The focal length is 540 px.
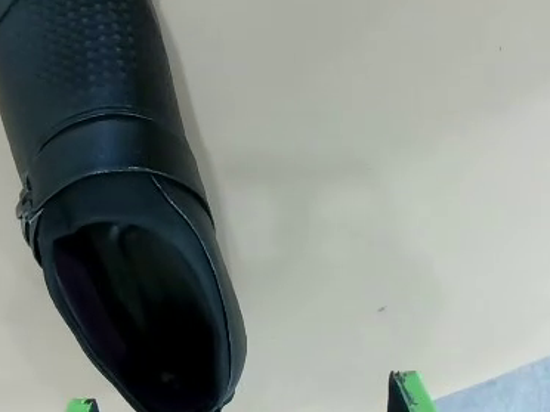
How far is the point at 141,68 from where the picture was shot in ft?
0.674

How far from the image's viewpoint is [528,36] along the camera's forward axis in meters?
0.282

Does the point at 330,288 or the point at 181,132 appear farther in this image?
the point at 330,288

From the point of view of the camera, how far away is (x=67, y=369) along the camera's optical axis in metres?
0.302

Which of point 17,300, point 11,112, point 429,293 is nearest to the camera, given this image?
point 11,112

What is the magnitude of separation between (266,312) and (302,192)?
73 millimetres

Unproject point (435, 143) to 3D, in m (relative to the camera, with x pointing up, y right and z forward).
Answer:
(0.035, 0.090, 0.293)

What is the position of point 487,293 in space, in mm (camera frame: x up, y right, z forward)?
(-55, 137, 325)

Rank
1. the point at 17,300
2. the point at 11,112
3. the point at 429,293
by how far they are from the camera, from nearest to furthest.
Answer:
the point at 11,112
the point at 17,300
the point at 429,293

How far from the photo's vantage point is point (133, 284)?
0.196 m

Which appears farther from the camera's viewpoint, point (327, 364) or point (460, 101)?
point (327, 364)

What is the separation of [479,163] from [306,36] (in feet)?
0.408

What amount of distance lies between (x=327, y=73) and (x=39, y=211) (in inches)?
6.37

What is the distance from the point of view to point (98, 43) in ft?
0.654

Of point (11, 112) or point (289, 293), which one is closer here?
point (11, 112)

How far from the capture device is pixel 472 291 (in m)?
0.323

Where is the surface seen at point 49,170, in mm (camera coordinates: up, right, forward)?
(13, -83, 186)

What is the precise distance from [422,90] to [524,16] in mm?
81

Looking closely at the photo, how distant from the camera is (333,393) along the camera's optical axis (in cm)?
33.0

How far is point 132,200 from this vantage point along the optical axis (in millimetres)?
182

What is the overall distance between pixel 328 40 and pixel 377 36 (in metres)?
0.027

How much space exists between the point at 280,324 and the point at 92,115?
174mm

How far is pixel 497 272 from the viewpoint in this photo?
322 millimetres
